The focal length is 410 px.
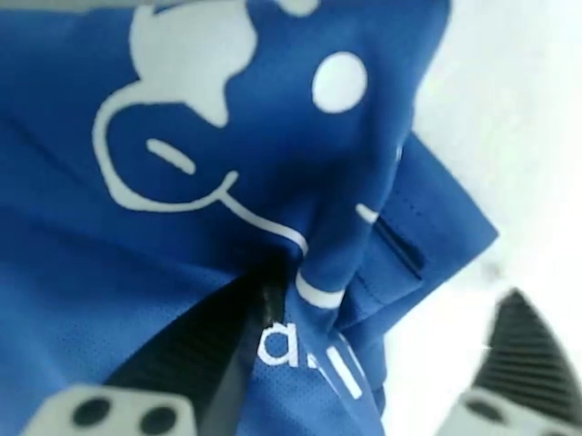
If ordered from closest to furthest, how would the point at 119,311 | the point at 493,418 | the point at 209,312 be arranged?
1. the point at 493,418
2. the point at 209,312
3. the point at 119,311

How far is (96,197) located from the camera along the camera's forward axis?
11.8 cm

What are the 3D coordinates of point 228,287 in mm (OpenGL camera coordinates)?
(-20, -20, -117)

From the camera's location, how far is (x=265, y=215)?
0.120 m

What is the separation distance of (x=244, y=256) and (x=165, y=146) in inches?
1.55

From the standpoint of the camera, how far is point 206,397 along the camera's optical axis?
3.18 inches

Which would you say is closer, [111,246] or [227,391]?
[227,391]

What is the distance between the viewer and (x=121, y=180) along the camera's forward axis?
0.379ft

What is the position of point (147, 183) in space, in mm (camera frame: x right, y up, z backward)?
(-43, 10, -116)

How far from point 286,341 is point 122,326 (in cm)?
5.3

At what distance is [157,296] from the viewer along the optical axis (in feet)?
0.427

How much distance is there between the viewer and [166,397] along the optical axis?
2.98 inches

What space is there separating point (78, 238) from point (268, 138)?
0.065 metres

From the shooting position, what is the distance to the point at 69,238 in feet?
0.402

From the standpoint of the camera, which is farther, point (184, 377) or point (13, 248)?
point (13, 248)

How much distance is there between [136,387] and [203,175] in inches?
2.23

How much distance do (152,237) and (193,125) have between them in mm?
37

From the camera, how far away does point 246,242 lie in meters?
0.124

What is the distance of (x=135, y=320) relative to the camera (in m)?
0.132

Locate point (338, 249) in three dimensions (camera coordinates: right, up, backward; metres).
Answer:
(0.011, -0.009, -0.115)

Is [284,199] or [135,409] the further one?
[284,199]

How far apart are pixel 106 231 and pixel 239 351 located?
5.7cm

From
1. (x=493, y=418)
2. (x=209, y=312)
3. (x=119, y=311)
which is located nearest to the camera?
(x=493, y=418)
